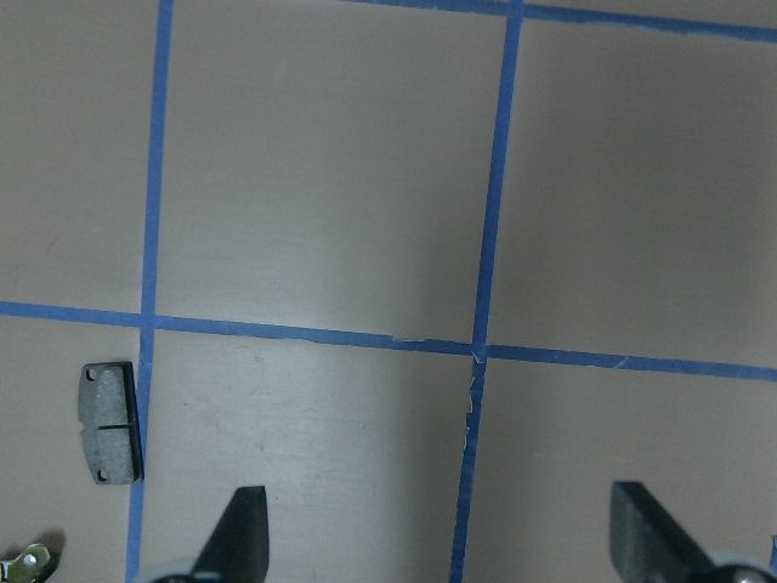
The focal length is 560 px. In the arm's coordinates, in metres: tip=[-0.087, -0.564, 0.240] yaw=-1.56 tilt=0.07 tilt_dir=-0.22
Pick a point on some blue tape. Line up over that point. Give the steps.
Blue tape: pixel (149, 205)
Where the gripper would land: (406, 356)
Error right in the image: about -0.180 m
Error up in the image: about 0.113 m
Image right, in the arm's axes = (cos(yaw), sin(yaw)) = (cos(-1.56), sin(-1.56)) = (0.011, -1.000)
Image up, in the arm's axes = (-sin(yaw), cos(yaw)) = (1.000, 0.011)
Move = error right * image right + error up * image up = -0.180 * (0.011, -1.000) + 0.113 * (1.000, 0.011) = (0.111, 0.181) m
Goal = tip + move = (-0.087, -0.564) + (0.111, 0.181) = (0.024, -0.383) m
Length of the move = sqrt(0.111^2 + 0.181^2) = 0.212 m
Lined up to begin with (within 0.02 m)? 0.212 >= 0.02, so no
